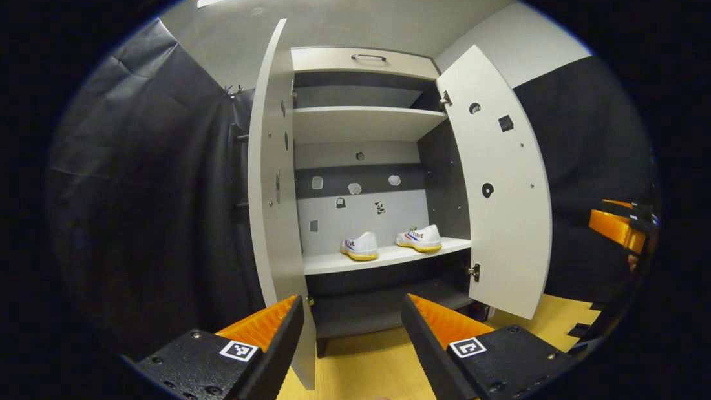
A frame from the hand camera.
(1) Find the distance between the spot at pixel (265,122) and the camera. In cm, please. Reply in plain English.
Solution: Its depth is about 20.4 centimeters.
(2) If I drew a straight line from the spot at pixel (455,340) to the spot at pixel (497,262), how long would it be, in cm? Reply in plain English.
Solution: My estimate is 44.3 centimeters.
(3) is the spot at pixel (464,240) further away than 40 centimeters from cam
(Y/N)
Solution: Y
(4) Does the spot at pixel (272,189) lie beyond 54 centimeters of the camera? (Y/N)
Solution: N
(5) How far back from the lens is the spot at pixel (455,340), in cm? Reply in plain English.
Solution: Roughly 7.2 centimeters from the viewpoint.
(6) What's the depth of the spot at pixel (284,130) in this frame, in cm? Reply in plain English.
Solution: The spot at pixel (284,130) sits about 33.2 centimeters away.
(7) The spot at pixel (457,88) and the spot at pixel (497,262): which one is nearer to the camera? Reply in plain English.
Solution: The spot at pixel (497,262).
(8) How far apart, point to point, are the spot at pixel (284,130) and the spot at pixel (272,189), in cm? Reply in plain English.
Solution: 16.4 centimeters or so.
